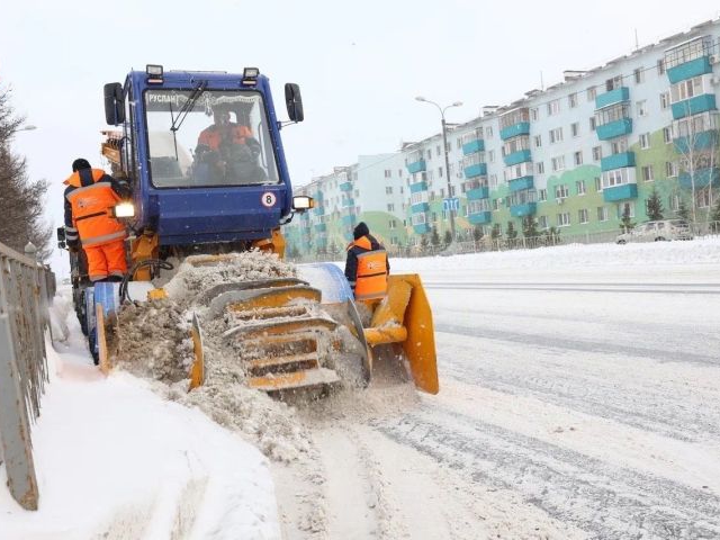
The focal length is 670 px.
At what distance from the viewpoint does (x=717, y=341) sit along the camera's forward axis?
21.5ft

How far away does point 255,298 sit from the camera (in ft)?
15.3

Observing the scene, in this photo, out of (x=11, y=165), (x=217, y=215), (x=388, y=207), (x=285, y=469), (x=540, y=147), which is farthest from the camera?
(x=388, y=207)

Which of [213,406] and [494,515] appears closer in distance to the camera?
[494,515]

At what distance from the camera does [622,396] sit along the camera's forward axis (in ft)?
15.8

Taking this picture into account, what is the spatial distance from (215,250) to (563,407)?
345cm

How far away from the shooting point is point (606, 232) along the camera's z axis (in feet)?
132

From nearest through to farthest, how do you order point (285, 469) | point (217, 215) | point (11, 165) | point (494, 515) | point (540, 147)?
point (494, 515) → point (285, 469) → point (217, 215) → point (11, 165) → point (540, 147)

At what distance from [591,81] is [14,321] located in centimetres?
4655

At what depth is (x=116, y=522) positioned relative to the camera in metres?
2.34

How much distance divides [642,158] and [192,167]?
134 ft

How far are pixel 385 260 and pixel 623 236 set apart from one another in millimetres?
32427

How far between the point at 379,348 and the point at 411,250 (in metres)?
44.6

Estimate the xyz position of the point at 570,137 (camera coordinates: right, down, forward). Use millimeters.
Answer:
(14947, -9366, 47161)

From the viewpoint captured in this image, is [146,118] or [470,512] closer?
[470,512]

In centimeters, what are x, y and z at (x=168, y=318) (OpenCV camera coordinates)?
(-136, 35, 480)

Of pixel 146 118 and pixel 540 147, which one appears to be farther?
pixel 540 147

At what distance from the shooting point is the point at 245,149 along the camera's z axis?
6.22 m

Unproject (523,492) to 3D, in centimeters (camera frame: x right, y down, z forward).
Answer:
(78, 106, 318)

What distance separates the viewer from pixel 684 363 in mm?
5717

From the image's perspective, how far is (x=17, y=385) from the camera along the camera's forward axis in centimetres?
233

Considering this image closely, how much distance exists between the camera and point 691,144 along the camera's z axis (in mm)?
36177

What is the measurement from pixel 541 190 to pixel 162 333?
48.5 meters
